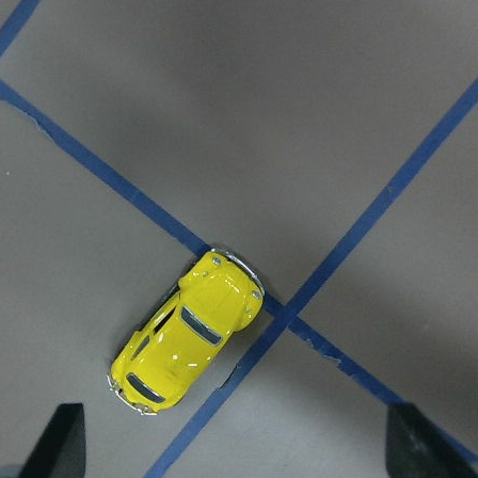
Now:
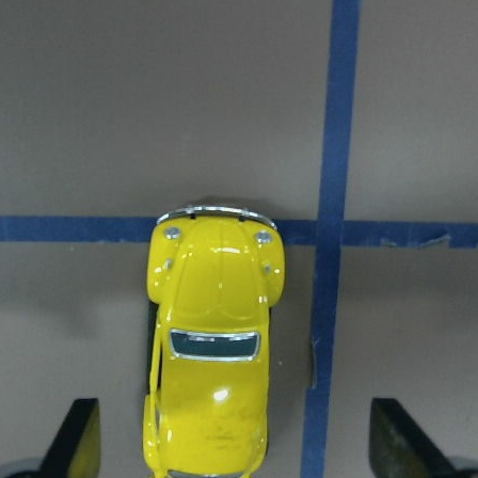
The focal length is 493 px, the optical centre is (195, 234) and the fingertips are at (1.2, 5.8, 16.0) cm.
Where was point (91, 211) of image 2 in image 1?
[181, 220]
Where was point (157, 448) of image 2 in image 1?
[129, 360]
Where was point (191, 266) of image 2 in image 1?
[214, 283]
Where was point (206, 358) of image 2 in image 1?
[193, 330]
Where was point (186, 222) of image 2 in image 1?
[225, 260]
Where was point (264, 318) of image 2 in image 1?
[229, 332]
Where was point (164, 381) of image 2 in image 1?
[164, 326]
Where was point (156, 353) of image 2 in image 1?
[163, 311]
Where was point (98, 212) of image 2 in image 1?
[184, 223]
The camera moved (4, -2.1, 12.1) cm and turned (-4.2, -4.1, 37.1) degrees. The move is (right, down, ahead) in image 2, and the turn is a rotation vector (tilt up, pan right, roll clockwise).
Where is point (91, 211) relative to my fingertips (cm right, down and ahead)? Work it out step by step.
Same point in image 1: (181, 220)
Lens distortion: small
With the camera's turn undone = (181, 220) rotated by (4.2, 4.1, -37.1) degrees = (197, 186)
Parallax in x = 197 - 91 = 106 px
Pixels from centre = 197 - 195 = 2 px
Depth = (focal length × move right - pixels from centre × move ahead) / parallax = (493 × 4 - 2 × 12.1) / 106 = (1972 - 24.2) / 106 = 1947.8 / 106 = 18.4 cm
Right of the camera = (x - centre x) × depth / focal length = (91 - 195) × 18.4 / 493 = -3.9 cm
Down from the camera = (y - centre y) × depth / focal length = (211 - 234) × 18.4 / 493 = -0.9 cm
Offset = (right, down, depth) - fingertips = (-3.9, -0.9, 18.4) - (1.2, 5.8, 16.0) = (-5.1, -6.7, 2.4) cm
Between the fingers? no
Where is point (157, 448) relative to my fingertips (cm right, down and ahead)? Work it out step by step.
Same point in image 1: (129, 360)
Lens distortion: small
With the camera's turn undone = (129, 360) rotated by (4.2, 4.1, -37.1) degrees = (239, 327)
Parallax in y = 327 - 448 = -121 px
Pixels from centre = 327 - 234 = 93 px
Depth = (focal length × move down - pixels from centre × move ahead) / parallax = (493 × (-2.1) - 93 × 12.1) / (-121) = (-1035.3 - 1125.3) / (-121) = -2160.6 / (-121) = 17.9 cm
Right of the camera = (x - centre x) × depth / focal length = (157 - 195) × 17.9 / 493 = -1.4 cm
Down from the camera = (y - centre y) × depth / focal length = (448 - 234) × 17.9 / 493 = 7.8 cm
Offset = (right, down, depth) - fingertips = (-1.4, 7.8, 17.9) - (1.2, 5.8, 16.0) = (-2.6, 2.0, 1.9) cm
Between the fingers? no
